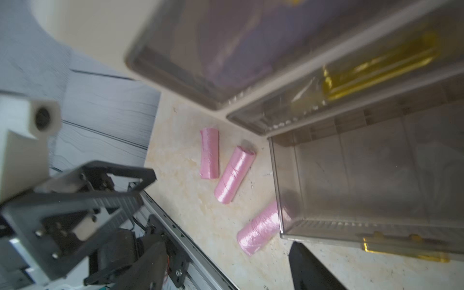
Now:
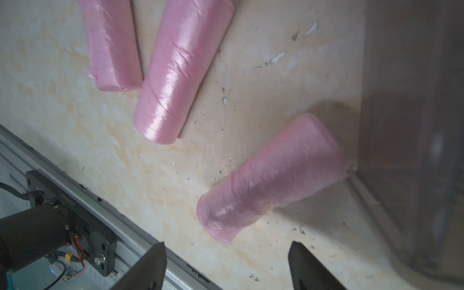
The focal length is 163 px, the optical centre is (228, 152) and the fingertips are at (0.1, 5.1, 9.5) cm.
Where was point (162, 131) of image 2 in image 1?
[225, 198]
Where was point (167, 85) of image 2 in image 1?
[229, 181]
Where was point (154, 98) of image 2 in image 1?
[224, 185]
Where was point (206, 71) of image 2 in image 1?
[244, 174]
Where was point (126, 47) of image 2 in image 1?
[214, 163]
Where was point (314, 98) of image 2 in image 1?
[286, 189]
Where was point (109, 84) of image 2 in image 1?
[206, 177]
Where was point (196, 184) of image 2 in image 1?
[237, 226]
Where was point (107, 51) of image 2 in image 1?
[208, 166]
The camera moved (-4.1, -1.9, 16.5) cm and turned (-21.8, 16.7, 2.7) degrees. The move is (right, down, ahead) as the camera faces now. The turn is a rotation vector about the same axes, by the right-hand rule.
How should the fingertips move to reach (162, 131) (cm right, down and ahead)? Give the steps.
In image 1: (225, 198)
Lens distortion: small
Without the rotation = (225, 198) rotated by (21.8, -16.7, -2.7) degrees = (177, 136)
Shift in x = 177 - 162 = 15 px
Pixels from centre = 177 - 228 = -51 px
Depth = (focal length · move right - pixels from centre · move ahead) / shift = (163 · (-4.1) - (-51) · 16.5) / 15 = (-668.3 - (-841.5)) / 15 = 173.2 / 15 = 11.5 cm
Right of the camera = (x - centre x) · depth / focal length = (162 - 228) · 11.5 / 163 = -4.7 cm
Down from the camera = (y - centre y) · depth / focal length = (131 - 152) · 11.5 / 163 = -1.5 cm
Offset = (right, down, depth) - fingertips = (-4.7, -1.5, 11.5) - (0.1, 5.1, 9.5) = (-4.8, -6.6, 2.0) cm
Between the fingers? no
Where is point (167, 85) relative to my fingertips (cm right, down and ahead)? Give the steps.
In image 1: (229, 181)
Lens distortion: small, but non-square pixels can throw off triangulation
Estimated depth ≈ 10.8 cm
Right of the camera ≈ -4.1 cm
Down from the camera ≈ -4.1 cm
Offset = (right, down, depth) - fingertips = (-4.1, -4.1, 10.8) - (0.1, 5.1, 9.5) = (-4.2, -9.2, 1.3) cm
Between the fingers? no
